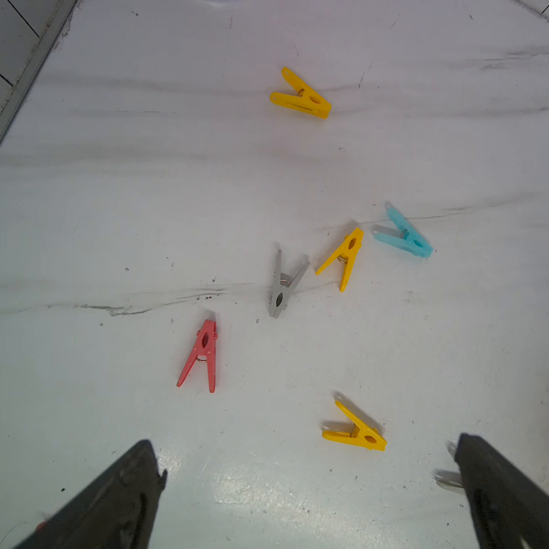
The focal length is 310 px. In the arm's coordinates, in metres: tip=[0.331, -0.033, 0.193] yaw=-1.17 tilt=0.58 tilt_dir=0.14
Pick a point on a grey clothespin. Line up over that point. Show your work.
Grey clothespin: pixel (283, 282)
Where the gripper would land: (264, 355)
Error right in the picture ≈ 0.017 m
Error up in the picture ≈ 0.060 m
Picture right, in the arm's axes = (cos(yaw), sin(yaw)) = (cos(-1.17), sin(-1.17)) = (0.390, -0.921)
Picture up, in the arm's axes = (-sin(yaw), cos(yaw)) = (0.921, 0.390)
Move = error right × picture right + error up × picture up = 0.017 × (0.390, -0.921) + 0.060 × (0.921, 0.390) = (0.062, 0.008) m
Goal = tip + move = (0.331, -0.033) + (0.062, 0.008) = (0.393, -0.025) m
Length of the move = √(0.062² + 0.008²) = 0.063 m
Lined up already (within 0.02 m)? 0.063 ≥ 0.02, so no
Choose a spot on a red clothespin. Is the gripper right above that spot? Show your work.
Red clothespin: pixel (204, 347)
Where the gripper would land: (264, 355)
Error right in the picture ≈ -0.051 m
Error up in the picture ≈ 0.008 m
Picture right, in the arm's axes = (cos(yaw), sin(yaw)) = (cos(-1.17), sin(-1.17)) = (0.390, -0.921)
Picture up, in the arm's axes = (-sin(yaw), cos(yaw)) = (0.921, 0.390)
Move = error right × picture right + error up × picture up = -0.051 × (0.390, -0.921) + 0.008 × (0.921, 0.390) = (-0.013, 0.050) m
Goal = tip + move = (0.331, -0.033) + (-0.013, 0.050) = (0.318, 0.017) m
Length of the move = √((-0.013)² + 0.050²) = 0.052 m
Lined up (within 0.02 m)? 0.052 ≥ 0.02, so no
